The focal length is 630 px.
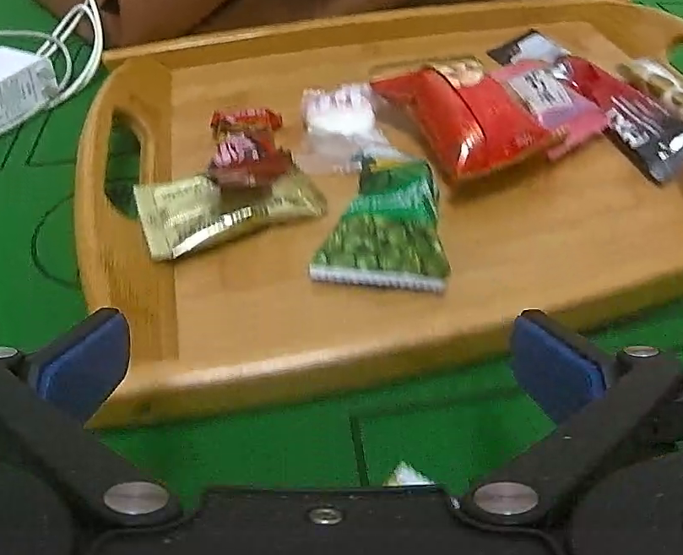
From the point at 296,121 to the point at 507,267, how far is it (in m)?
0.143

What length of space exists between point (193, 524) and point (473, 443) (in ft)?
0.529

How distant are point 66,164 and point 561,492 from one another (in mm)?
326

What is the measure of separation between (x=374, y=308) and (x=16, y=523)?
0.619 feet

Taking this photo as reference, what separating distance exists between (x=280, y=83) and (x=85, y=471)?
1.042 ft

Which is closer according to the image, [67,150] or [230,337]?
[230,337]

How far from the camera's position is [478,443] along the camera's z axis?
0.682 feet

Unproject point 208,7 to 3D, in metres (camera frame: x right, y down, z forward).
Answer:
(-0.083, -0.165, 0.357)

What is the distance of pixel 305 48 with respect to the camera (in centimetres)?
38.1

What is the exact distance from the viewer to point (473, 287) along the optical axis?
0.799 ft

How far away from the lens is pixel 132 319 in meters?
0.215

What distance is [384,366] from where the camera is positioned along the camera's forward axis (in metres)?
0.211

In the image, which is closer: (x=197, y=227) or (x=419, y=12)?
(x=197, y=227)

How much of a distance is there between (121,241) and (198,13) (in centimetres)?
19.3

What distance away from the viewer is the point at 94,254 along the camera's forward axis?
0.727 feet

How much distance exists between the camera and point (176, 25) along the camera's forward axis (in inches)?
14.25

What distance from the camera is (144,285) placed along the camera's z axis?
0.233 metres

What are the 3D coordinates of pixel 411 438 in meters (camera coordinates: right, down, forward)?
(0.024, 0.056, 0.211)

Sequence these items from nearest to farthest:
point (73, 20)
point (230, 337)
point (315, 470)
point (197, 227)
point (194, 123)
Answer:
point (315, 470) → point (230, 337) → point (197, 227) → point (194, 123) → point (73, 20)

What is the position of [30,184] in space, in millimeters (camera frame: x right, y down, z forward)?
(-170, -46, 313)

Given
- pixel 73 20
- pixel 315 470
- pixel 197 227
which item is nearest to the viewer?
pixel 315 470

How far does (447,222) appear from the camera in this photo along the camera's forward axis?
27.0cm
